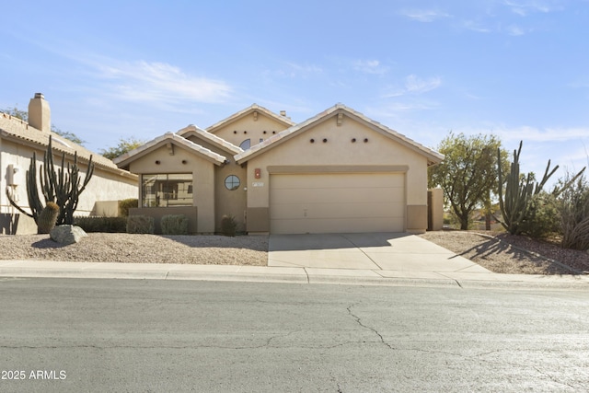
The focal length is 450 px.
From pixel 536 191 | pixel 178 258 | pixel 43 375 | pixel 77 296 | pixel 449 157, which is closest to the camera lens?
pixel 43 375

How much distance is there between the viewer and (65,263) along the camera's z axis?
1061cm

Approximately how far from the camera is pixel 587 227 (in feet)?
45.0

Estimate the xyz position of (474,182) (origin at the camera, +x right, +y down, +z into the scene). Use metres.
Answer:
(11.40, -0.87, 28.64)

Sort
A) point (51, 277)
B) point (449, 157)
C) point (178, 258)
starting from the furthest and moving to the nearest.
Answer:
point (449, 157)
point (178, 258)
point (51, 277)

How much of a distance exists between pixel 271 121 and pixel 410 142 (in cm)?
1033

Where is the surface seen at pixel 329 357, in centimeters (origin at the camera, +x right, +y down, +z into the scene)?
(39, 178, 500)

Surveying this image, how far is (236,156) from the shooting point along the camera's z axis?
17.7 metres

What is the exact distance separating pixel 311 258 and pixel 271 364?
7884mm

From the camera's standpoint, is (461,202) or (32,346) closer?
(32,346)

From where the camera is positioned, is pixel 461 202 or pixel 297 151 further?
pixel 461 202

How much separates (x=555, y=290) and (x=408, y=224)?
27.1 feet

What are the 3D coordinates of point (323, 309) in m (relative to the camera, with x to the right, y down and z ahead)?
(0.46, 1.78, 7.12)

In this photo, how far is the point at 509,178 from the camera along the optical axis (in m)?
15.8

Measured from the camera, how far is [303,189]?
1791 cm

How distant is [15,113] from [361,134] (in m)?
36.8

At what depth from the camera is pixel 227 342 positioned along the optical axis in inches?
212

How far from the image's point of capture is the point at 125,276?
957 cm

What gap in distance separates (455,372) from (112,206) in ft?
70.2

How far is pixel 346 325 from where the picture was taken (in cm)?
627

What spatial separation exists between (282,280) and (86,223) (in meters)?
10.5

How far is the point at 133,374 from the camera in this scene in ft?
14.5

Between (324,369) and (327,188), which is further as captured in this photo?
(327,188)
